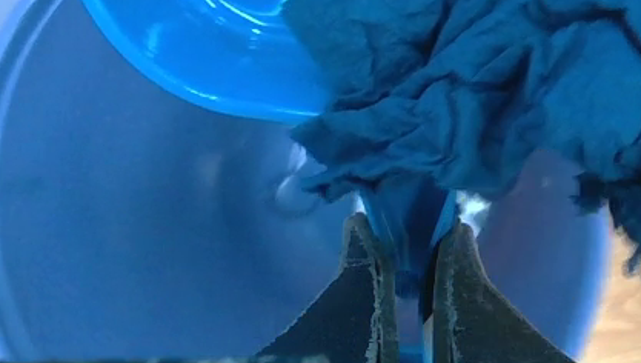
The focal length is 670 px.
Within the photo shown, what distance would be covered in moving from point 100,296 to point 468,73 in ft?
0.80

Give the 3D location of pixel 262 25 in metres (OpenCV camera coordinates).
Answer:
(-0.012, -0.033, 0.143)

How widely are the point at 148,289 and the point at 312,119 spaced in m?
0.25

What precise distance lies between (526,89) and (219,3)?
0.07m

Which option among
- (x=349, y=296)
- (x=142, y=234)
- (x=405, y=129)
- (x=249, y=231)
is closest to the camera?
(x=349, y=296)

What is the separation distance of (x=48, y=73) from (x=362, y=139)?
8.67 inches

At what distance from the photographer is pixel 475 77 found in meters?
0.13

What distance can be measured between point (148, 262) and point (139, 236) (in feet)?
0.05

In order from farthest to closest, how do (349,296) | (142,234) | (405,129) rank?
(142,234) > (405,129) > (349,296)

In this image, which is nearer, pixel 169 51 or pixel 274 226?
pixel 169 51

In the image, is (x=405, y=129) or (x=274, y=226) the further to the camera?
(x=274, y=226)

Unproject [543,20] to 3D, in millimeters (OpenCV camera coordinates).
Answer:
(45, -33, 128)

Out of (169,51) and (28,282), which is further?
(28,282)

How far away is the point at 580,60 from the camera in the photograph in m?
0.13

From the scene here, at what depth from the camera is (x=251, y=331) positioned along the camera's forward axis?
38.0 centimetres

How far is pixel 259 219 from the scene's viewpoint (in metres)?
0.43

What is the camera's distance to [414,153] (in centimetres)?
12.5

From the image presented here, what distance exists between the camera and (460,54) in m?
0.13

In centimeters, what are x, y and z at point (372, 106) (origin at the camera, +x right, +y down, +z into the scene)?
(1.0, -1.4, 12.6)

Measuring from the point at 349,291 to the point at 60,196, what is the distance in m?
0.25

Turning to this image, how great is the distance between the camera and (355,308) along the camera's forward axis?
0.307ft

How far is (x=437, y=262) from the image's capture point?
0.372 feet

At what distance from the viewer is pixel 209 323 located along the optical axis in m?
0.37
